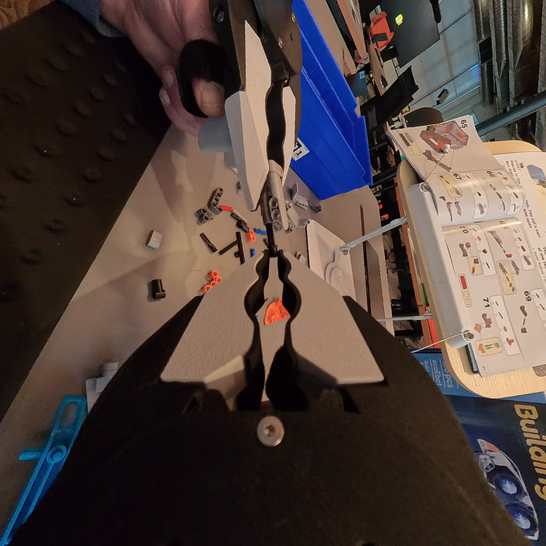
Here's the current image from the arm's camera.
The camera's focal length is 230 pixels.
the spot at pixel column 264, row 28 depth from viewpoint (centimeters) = 14.4
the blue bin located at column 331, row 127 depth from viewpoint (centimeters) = 33.2
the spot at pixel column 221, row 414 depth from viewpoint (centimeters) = 5.2
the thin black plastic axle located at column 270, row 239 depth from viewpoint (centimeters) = 14.8
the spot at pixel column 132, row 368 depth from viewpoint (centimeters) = 6.6
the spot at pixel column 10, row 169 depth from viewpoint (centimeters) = 12.8
